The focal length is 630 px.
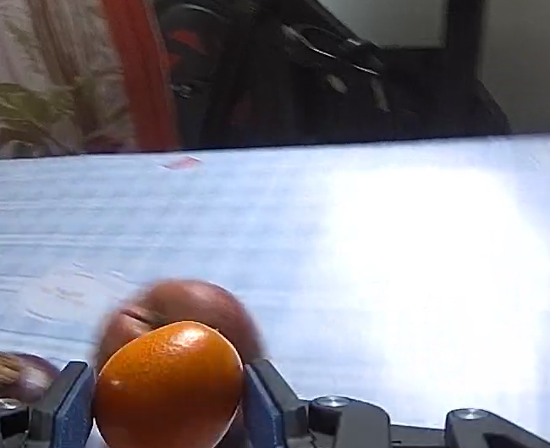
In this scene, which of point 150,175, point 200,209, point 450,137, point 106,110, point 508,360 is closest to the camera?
point 508,360

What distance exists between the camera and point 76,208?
436 millimetres

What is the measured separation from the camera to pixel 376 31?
4.223 ft

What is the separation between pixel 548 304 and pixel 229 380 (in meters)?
0.187

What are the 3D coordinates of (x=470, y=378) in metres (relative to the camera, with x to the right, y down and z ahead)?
(0.078, 0.060, 0.236)

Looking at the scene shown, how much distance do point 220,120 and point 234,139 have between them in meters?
0.049

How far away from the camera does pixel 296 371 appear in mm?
259

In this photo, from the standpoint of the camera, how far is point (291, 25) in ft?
3.573

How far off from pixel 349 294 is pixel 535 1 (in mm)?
977

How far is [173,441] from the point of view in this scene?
12.6 cm

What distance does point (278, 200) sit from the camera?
1.295 feet

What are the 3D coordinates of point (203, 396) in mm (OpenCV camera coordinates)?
(-14, 36, 128)

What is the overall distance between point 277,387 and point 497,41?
3.841ft

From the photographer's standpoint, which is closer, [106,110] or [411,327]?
[411,327]

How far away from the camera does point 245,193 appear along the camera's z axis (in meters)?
0.409

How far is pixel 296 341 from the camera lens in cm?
27.6

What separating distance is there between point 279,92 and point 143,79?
262 mm

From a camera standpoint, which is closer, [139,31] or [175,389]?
[175,389]

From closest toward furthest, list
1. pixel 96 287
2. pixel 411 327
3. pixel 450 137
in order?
pixel 411 327 → pixel 96 287 → pixel 450 137

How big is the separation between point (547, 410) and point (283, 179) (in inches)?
9.81

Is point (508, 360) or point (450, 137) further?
point (450, 137)

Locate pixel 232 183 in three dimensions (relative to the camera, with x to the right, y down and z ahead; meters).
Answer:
(-0.029, -0.027, 0.427)

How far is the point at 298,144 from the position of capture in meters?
1.237
